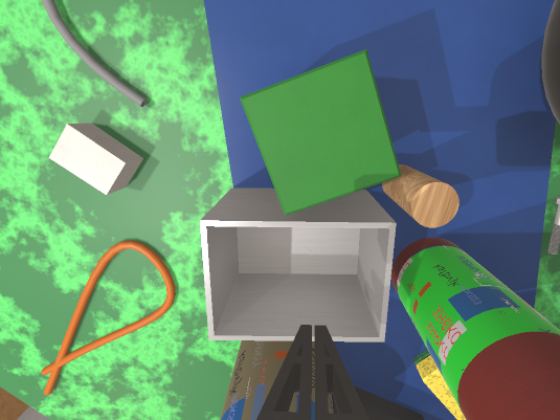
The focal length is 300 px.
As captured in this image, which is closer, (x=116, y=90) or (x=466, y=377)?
(x=466, y=377)

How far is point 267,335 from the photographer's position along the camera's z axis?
17.4 cm

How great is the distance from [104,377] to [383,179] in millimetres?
300

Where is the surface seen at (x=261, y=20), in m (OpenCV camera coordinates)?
(-0.012, -0.122, 0.191)

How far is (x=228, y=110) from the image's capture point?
8.23 inches

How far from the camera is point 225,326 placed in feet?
0.60

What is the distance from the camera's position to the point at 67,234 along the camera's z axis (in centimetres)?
24.7

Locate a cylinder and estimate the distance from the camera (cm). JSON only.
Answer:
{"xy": [423, 197], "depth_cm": 15.6}

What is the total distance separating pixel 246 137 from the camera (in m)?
0.21

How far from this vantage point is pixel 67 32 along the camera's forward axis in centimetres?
19.7

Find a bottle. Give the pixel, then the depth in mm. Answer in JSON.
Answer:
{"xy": [508, 358], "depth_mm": 119}

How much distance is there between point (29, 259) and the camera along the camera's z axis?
0.841 ft

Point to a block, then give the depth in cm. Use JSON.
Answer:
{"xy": [322, 133], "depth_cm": 13.4}

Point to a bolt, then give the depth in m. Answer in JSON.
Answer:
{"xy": [559, 223], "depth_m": 0.211}

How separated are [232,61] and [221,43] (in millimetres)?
13

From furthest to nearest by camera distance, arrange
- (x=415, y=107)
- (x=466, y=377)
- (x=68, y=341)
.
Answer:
(x=68, y=341), (x=415, y=107), (x=466, y=377)

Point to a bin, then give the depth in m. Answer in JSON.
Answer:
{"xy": [296, 267], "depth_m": 0.238}

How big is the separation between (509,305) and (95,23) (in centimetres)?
29.2

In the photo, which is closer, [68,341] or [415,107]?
[415,107]

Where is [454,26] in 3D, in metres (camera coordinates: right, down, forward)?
(0.113, -0.118, 0.183)

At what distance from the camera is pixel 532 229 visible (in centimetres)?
21.9

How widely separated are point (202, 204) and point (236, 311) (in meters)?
0.08
